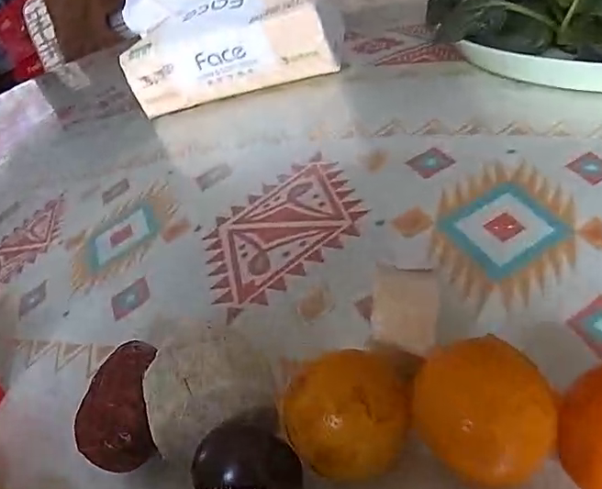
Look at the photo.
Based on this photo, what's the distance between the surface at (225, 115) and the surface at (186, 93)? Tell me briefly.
I get 1.5 in.
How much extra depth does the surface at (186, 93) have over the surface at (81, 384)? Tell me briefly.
The gap is 6.8 in.
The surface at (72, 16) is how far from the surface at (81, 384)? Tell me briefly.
About 35.9 in, straight-line.
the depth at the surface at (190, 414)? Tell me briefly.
It's 5.5 in away.
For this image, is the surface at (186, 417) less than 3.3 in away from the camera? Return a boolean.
False
